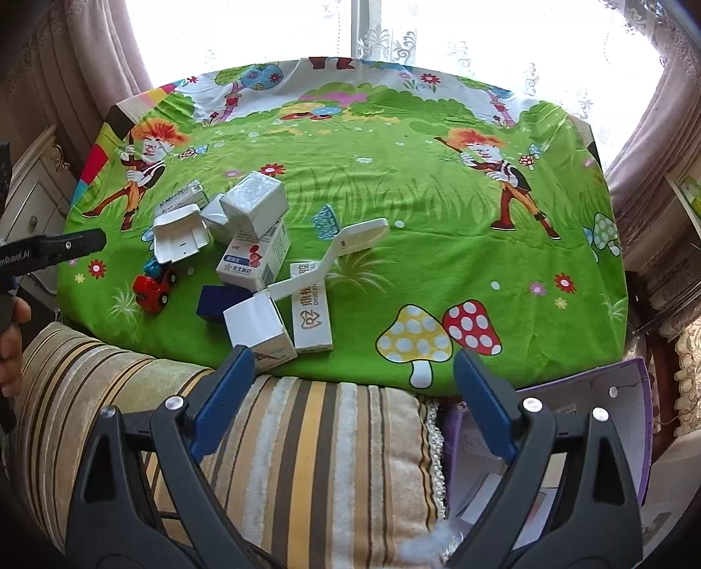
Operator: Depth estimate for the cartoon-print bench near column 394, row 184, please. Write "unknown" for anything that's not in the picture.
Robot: About 32.2cm.
